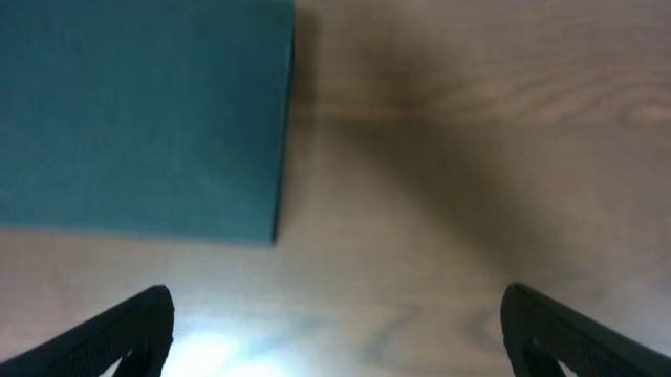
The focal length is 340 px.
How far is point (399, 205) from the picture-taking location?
1.052 ft

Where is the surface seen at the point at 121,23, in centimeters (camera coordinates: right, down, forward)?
(-14.7, -11.4, 23.4)

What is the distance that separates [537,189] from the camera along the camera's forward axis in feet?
1.106

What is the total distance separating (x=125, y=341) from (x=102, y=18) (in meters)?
0.246

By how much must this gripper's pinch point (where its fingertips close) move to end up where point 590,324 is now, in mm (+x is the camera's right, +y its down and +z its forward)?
(53, -7, -26)

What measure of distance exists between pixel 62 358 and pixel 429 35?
0.378m

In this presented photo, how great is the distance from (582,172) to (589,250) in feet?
0.260

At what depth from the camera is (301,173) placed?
0.316 meters

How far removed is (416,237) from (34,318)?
1.082ft

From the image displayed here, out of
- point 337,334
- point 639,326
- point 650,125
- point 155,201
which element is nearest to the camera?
point 155,201

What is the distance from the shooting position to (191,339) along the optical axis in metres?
0.284

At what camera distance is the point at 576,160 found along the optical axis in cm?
34.6

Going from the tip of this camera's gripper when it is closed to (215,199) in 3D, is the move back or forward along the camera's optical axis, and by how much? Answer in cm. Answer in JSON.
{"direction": "forward", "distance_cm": 12.8}

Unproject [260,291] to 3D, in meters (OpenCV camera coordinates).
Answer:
(-0.063, 0.091, 0.296)

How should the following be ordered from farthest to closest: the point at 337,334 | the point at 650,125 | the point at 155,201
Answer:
the point at 650,125
the point at 337,334
the point at 155,201

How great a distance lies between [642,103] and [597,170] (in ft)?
0.323

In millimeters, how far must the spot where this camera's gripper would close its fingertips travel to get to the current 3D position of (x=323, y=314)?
218

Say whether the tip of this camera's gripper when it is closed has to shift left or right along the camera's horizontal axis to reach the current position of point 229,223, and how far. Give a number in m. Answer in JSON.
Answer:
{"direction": "left", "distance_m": 0.067}

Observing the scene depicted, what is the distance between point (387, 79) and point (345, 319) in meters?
0.233

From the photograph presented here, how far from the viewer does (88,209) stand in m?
0.214

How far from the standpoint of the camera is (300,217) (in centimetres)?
31.0

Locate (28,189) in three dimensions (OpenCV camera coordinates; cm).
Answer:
(-19.2, 0.1, 21.2)

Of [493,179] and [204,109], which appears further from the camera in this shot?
[493,179]

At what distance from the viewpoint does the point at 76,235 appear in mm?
288

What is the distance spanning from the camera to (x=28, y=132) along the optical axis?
21.7cm

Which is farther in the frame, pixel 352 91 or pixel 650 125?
pixel 650 125

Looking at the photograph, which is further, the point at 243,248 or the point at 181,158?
the point at 243,248
